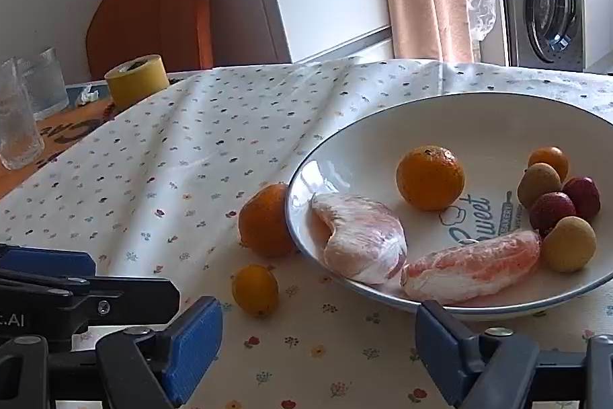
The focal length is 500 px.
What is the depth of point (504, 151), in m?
0.32
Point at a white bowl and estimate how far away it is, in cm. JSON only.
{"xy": [494, 130], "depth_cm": 32.5}
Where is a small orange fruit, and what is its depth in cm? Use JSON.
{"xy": [430, 178], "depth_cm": 27.9}
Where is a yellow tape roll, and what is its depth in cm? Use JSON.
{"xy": [139, 78], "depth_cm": 59.3}
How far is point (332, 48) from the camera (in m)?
1.17
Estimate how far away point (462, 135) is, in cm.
33.2
